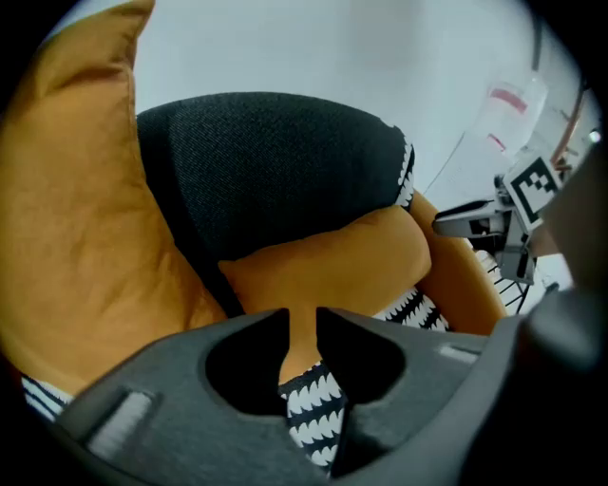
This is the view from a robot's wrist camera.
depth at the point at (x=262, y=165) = 14 cm
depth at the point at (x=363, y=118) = 17 cm
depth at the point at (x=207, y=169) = 12 cm
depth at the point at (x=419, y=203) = 29 cm
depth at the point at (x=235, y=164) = 13 cm
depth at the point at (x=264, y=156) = 14 cm
